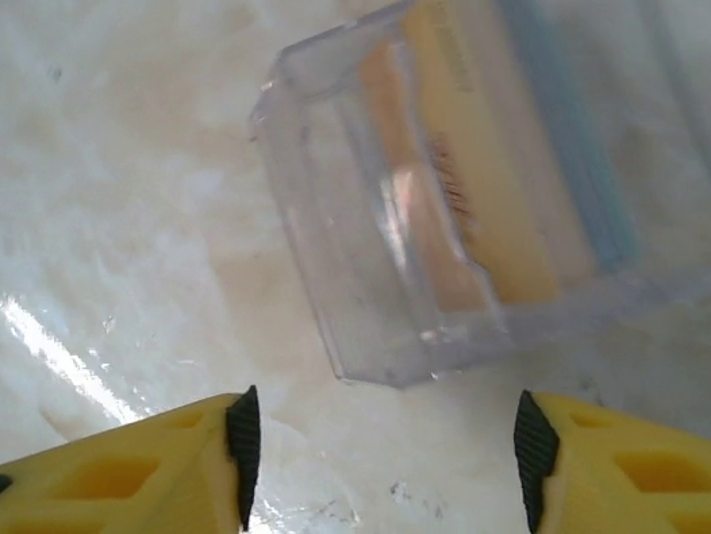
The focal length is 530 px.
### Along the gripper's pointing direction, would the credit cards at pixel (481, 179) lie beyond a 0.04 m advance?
Yes

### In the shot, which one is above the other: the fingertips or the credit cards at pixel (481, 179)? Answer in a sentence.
The credit cards at pixel (481, 179) appears above the fingertips in the shot.

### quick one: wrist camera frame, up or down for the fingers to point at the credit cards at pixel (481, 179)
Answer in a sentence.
It has to go up to point at the credit cards at pixel (481, 179).

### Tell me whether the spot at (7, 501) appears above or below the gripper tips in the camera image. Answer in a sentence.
The spot at (7, 501) appears below the gripper tips in the camera image.

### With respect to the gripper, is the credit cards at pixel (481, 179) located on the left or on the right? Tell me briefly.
Going by the photo, right.

